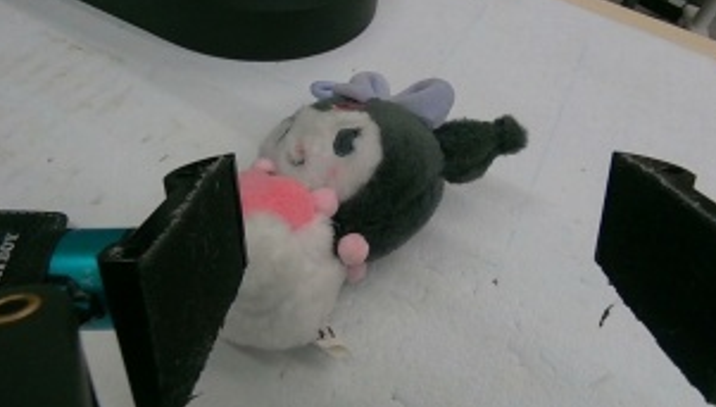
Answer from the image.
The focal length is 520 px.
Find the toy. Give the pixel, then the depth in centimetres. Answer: (x=336, y=208), 16.4 cm
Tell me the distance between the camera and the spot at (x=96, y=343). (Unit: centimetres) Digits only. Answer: 16.9
